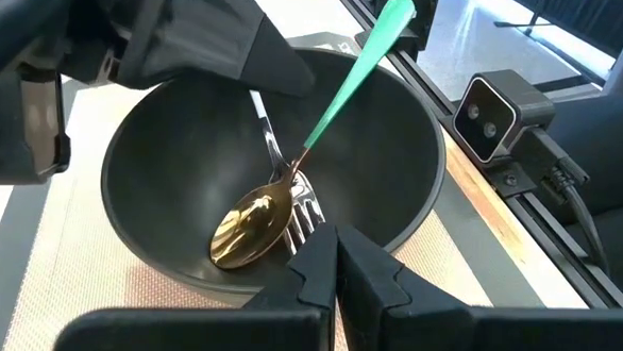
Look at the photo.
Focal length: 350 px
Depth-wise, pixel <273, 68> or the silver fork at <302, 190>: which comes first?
Pixel <273, 68>.
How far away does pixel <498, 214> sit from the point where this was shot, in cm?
21.6 cm, roughly.
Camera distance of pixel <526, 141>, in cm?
Pixel <526, 141> sits about 20.7 cm away.
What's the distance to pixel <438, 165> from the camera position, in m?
Around 0.144 m.
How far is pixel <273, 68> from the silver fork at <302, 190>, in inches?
Roughly 2.7 in in a straight line.
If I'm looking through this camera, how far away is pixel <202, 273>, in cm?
Maybe 17.0 cm.
